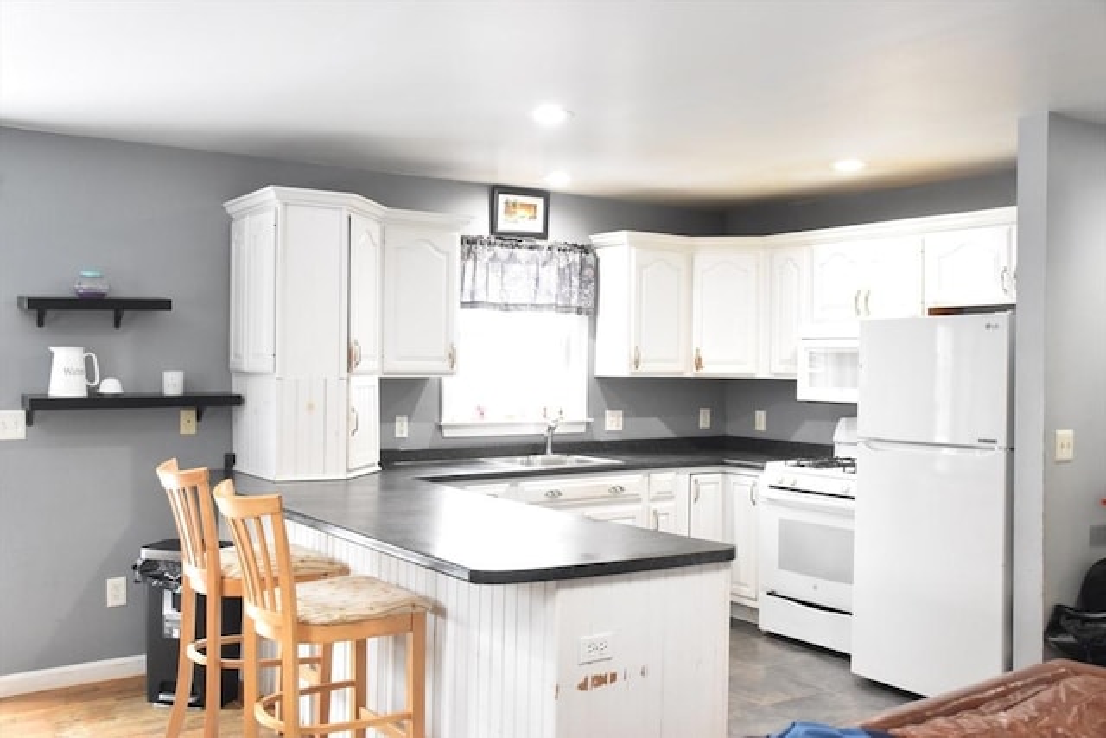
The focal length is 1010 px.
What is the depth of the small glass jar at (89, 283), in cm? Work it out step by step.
Opposite edges: (73, 286), (108, 285)
Real size ~ 14.9 cm
Apparent size = sqrt((108 - 73)**2 + (286 - 285)**2) = 35 px
Distance = focal length * real size / apparent size = 1010 * 14.9 / 35 = 430.0 cm
